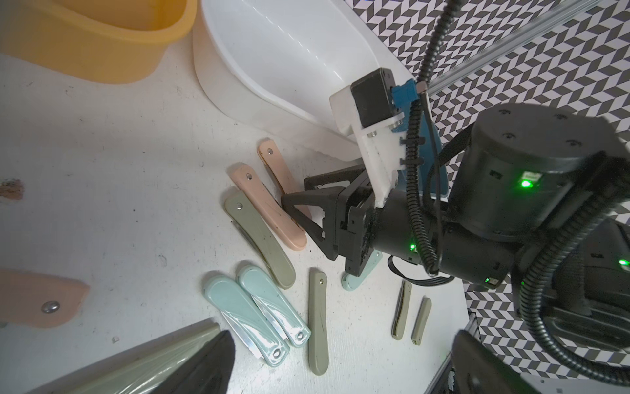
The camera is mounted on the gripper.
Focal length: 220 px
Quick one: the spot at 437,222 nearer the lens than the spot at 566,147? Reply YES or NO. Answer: NO
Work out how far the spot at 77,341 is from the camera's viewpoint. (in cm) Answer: About 12.7cm
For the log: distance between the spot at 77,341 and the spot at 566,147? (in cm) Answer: About 28.0cm
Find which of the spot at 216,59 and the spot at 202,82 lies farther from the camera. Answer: The spot at 202,82
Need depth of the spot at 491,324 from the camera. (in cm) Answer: About 69.6cm
